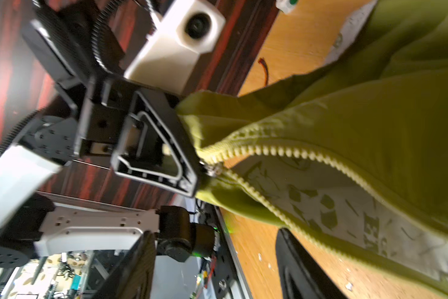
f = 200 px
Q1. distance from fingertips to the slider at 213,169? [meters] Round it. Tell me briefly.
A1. The slider at 213,169 is 0.03 m away.

